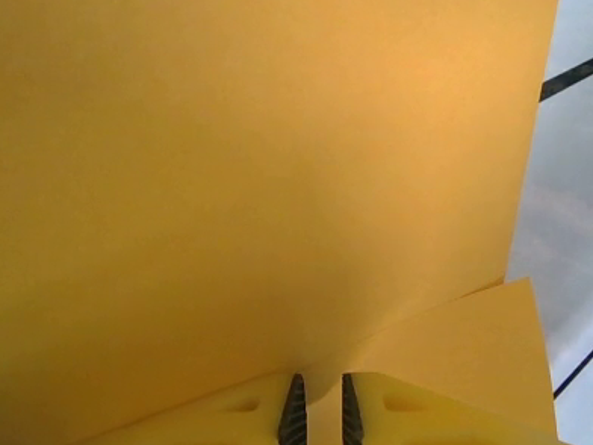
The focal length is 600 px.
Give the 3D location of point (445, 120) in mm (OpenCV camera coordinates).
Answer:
(25, -17, 99)

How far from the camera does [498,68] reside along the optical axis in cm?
10.4

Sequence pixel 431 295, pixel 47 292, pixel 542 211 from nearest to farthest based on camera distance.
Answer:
pixel 47 292 < pixel 431 295 < pixel 542 211

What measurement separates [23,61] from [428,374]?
0.301ft

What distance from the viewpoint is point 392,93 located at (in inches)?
3.48

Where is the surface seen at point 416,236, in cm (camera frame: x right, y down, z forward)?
(2.1, 0.2, 10.4)

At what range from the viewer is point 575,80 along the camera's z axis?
0.414 feet

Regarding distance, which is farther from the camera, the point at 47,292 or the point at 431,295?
the point at 431,295

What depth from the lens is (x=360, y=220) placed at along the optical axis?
9.3 cm

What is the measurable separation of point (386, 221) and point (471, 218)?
2.5 cm

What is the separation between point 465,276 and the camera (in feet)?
0.392

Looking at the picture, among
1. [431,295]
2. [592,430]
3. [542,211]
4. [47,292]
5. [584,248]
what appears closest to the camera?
[47,292]

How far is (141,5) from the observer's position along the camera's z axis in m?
0.060

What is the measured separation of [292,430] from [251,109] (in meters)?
0.041

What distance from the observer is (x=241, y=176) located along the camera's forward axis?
0.076 meters

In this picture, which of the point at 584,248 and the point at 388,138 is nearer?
the point at 388,138

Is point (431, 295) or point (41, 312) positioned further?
point (431, 295)

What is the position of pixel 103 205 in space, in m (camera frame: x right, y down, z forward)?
(-0.021, -0.002, 0.065)

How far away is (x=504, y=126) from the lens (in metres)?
0.111

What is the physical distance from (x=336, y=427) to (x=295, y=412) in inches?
1.16

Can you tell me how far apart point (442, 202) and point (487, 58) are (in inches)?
1.04

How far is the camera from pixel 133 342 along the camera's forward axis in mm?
74

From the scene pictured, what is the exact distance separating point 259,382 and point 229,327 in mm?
10
